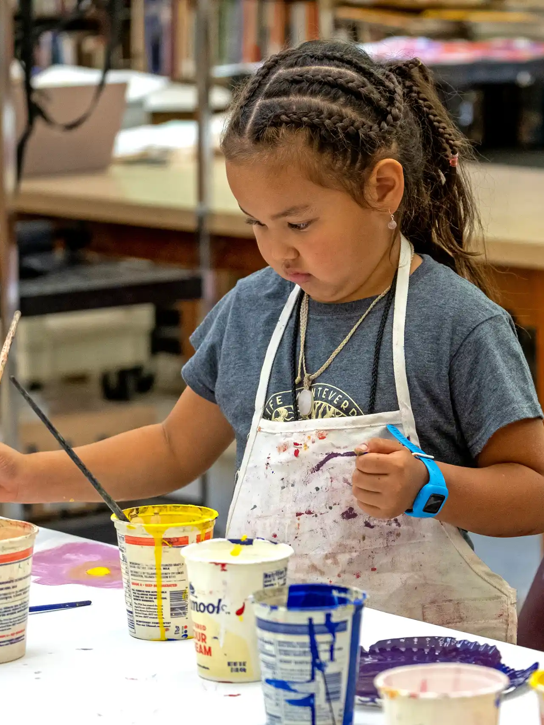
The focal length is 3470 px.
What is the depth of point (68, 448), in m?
3.158
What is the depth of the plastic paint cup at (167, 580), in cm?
308.2
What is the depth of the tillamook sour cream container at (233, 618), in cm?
294.6
